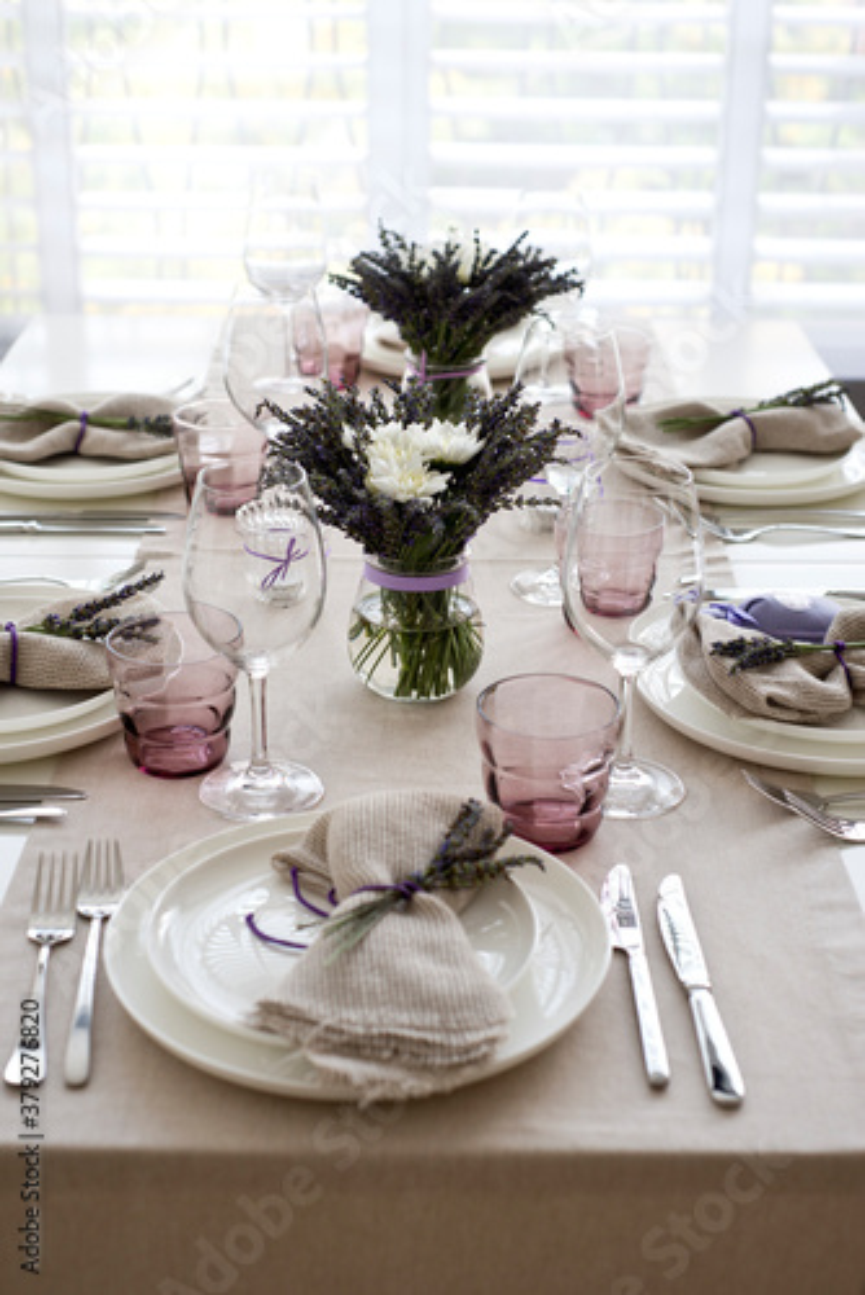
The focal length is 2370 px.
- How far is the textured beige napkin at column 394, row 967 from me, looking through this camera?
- about 1.23 m
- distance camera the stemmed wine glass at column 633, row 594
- about 1.46 m
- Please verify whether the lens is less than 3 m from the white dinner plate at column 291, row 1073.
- yes
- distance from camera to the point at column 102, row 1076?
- about 1.24 m
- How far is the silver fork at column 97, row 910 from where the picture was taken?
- about 1.35 m
